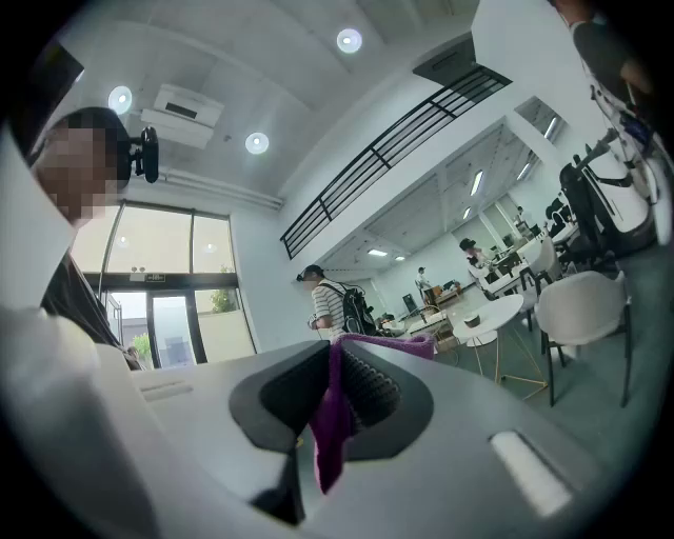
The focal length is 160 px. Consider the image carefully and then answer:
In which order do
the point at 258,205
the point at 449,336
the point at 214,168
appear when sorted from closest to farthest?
the point at 449,336 < the point at 214,168 < the point at 258,205

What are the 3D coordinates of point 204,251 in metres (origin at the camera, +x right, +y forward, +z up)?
(-2.451, 2.553, 0.310)

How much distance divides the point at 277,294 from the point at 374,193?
2.527 metres

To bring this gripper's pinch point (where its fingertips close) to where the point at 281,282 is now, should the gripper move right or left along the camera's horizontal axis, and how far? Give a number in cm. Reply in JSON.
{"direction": "left", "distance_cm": 109.5}

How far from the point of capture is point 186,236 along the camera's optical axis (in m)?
2.369

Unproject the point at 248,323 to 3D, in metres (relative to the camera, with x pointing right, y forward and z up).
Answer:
(-1.533, 2.571, -1.001)

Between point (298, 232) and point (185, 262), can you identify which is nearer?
point (185, 262)

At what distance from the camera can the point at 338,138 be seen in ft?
9.095

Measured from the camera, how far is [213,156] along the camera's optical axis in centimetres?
234.7

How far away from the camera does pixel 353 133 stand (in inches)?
101.76

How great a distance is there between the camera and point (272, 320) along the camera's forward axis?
2.725 meters

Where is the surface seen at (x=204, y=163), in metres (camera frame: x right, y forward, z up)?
(-2.620, 2.376, 2.103)

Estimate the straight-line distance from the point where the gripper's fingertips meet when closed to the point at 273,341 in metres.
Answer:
2.926

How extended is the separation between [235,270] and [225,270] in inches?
7.14

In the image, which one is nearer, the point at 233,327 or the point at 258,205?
the point at 233,327

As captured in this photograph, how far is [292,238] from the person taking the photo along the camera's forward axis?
140.68 inches

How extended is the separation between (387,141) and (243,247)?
3.278 metres

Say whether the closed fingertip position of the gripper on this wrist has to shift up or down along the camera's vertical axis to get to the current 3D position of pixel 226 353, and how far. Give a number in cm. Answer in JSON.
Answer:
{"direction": "down", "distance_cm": 131.9}

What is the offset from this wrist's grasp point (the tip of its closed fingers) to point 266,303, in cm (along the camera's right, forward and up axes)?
(-124.0, 270.3, -61.9)

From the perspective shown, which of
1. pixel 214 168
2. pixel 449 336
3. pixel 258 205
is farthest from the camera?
pixel 258 205

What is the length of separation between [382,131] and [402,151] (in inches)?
24.99

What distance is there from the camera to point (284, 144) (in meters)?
2.793

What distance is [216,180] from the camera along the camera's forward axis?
110.26 inches

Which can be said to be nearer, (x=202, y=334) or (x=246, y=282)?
(x=202, y=334)

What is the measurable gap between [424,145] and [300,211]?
2.686 metres

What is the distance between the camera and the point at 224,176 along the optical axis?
9.289 ft

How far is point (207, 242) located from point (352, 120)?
3766mm
